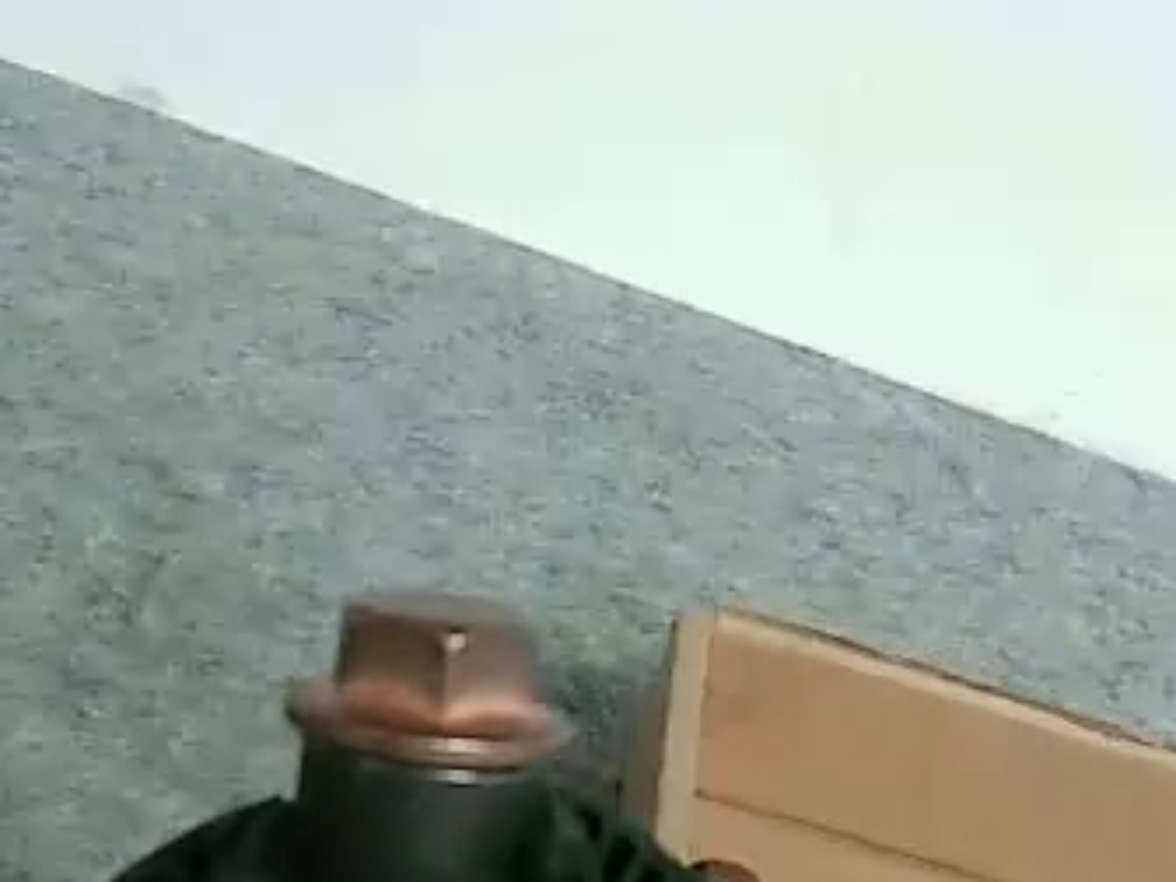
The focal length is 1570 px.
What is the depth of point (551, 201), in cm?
43.9
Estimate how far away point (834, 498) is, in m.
0.387
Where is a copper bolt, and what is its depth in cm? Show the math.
Pixel: (435, 684)
Endpoints: (425, 765), (437, 597)
Size in the image = √((437 - 425)² + (765 - 597)²) = 168 px
True size ≈ 1.3 cm
Distance = focal length × true size / size in the image = 1570 × 1.3 / 168 = 12.1 cm
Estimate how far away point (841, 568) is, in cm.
36.4
